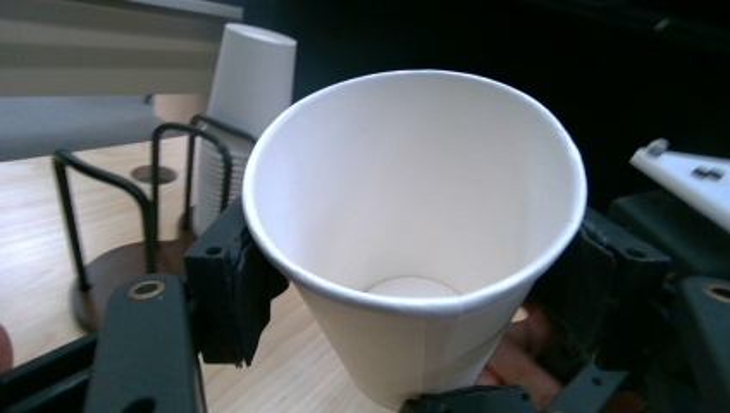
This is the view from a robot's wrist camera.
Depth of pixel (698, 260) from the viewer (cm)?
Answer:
It's 11.8 centimetres away.
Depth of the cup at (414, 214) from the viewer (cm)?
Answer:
It's 14.0 centimetres away.
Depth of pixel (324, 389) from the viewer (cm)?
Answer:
It's 26.7 centimetres away.
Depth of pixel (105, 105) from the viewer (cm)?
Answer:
It's 214.1 centimetres away.
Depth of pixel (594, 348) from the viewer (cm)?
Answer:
It's 7.7 centimetres away.
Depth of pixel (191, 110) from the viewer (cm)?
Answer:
It's 201.1 centimetres away.
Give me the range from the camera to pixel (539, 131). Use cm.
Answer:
8.7 centimetres from the camera.
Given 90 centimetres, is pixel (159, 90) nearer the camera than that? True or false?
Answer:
False.
